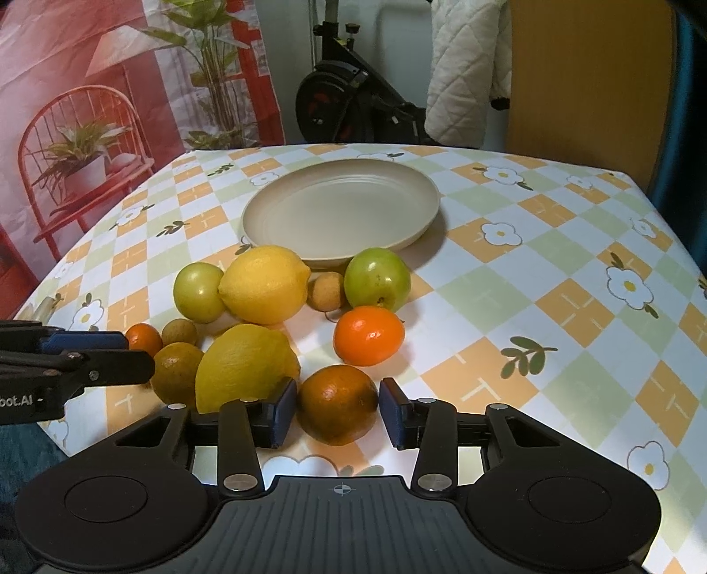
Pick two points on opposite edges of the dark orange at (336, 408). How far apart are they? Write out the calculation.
Physical size ≈ 4.1 cm
Endpoints: (336, 446), (338, 364)
Size in pixels = √((338 − 336)² + (446 − 364)²) = 82 px
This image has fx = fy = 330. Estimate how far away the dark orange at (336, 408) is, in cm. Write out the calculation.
Distance from the camera = focal length × physical size / size in pixels = 330 × 4.1 / 82 = 16.5 cm
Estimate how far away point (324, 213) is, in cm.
34.0
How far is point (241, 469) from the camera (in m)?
0.06
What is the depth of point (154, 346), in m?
0.22
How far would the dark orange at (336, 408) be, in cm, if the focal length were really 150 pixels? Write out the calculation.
Distance from the camera = focal length × physical size / size in pixels = 150 × 4.1 / 82 = 7.5 cm
